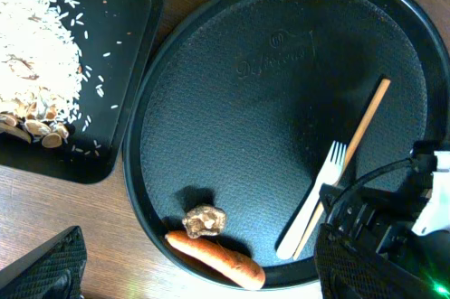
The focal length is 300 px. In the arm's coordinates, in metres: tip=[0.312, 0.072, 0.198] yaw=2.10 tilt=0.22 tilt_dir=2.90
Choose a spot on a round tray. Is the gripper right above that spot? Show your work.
Round tray: at (269, 67)
Where the gripper would land: (170, 109)
Error right in the image ≈ 0.100 m
Error up in the image ≈ 0.040 m
Image right, in the arm's axes = (cos(yaw), sin(yaw)) = (cos(2.10), sin(2.10)) = (-0.505, 0.863)
Image up, in the arm's axes = (-sin(yaw), cos(yaw)) = (-0.863, -0.505)
Move = error right · image right + error up · image up = 0.100 · (-0.505, 0.863) + 0.040 · (-0.863, -0.505) = (-0.085, 0.066) m
Goal = tip + move = (0.312, 0.072) + (-0.085, 0.066) = (0.227, 0.138) m
Length of the move = √((-0.085)² + 0.066²) = 0.108 m
Lined up (within 0.02 m)? 0.108 ≥ 0.02, so no
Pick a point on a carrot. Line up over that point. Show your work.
Carrot: at (225, 259)
Where the gripper would land: (170, 109)
Error right in the image ≈ 0.056 m
Error up in the image ≈ -0.171 m
Image right, in the arm's axes = (cos(yaw), sin(yaw)) = (cos(2.10), sin(2.10)) = (-0.505, 0.863)
Image up, in the arm's axes = (-sin(yaw), cos(yaw)) = (-0.863, -0.505)
Move = error right · image right + error up · image up = 0.056 · (-0.505, 0.863) + (-0.171) · (-0.863, -0.505) = (0.119, 0.135) m
Goal = tip + move = (0.312, 0.072) + (0.119, 0.135) = (0.431, 0.207) m
Length of the move = √(0.119² + 0.135²) = 0.180 m
Lined up before moving (within 0.02 m)? 0.180 ≥ 0.02, so no
